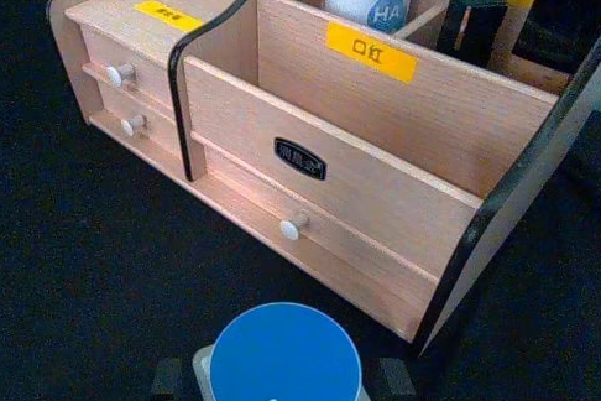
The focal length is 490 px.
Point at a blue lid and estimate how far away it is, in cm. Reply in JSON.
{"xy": [259, 349], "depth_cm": 16.5}
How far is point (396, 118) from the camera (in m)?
0.24
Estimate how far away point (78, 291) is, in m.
0.26
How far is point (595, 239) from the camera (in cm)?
27.2
